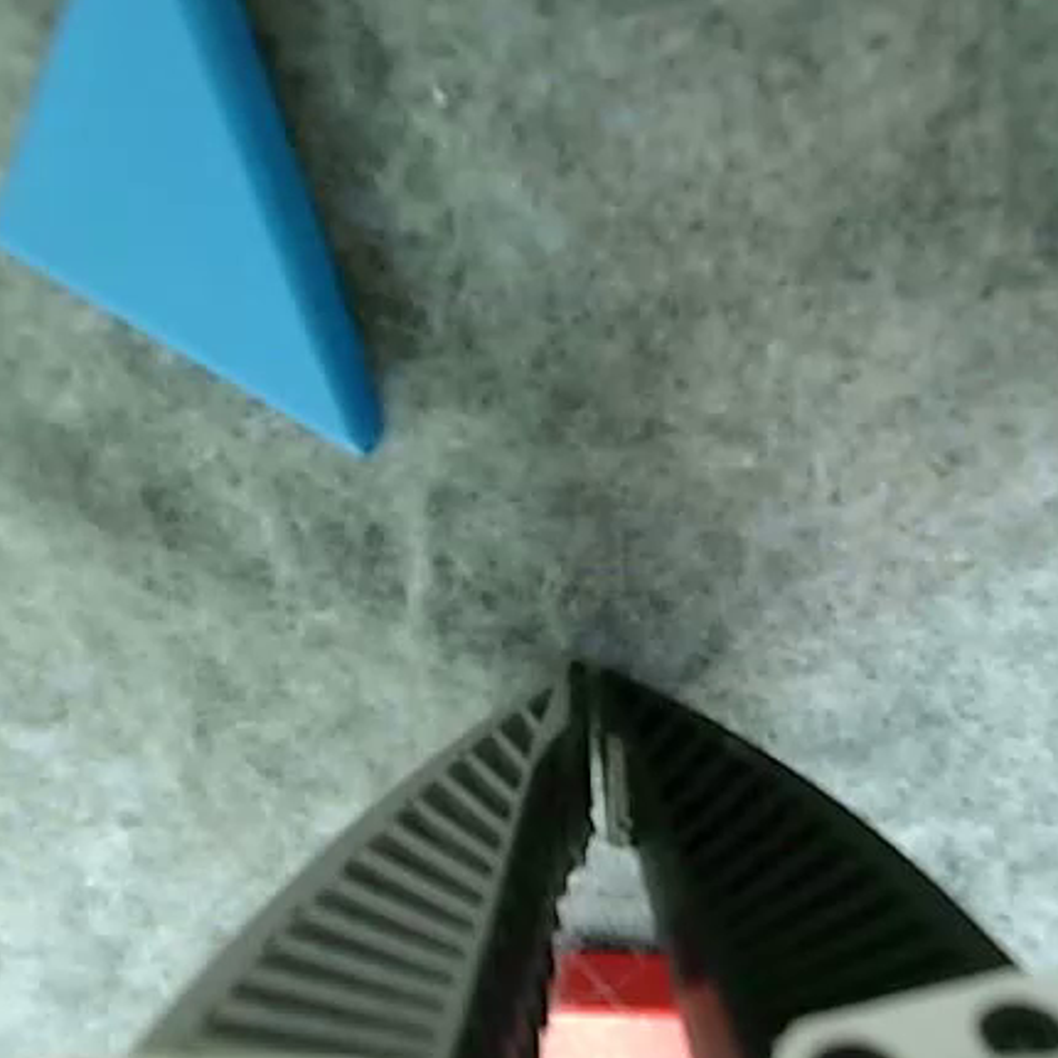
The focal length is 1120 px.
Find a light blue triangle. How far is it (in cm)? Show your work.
Location: (178, 183)
Endpoints: (33, 267), (301, 175)
Size in the image = sqrt((301 - 33)**2 + (267 - 175)**2) = 283 px
Real size ~ 2.3 cm
Depth = focal length * real size / size in the image = 1120 * 2.3 / 283 = 9.1 cm
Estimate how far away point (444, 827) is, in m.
0.096
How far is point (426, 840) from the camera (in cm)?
9.4
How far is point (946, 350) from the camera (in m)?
0.097
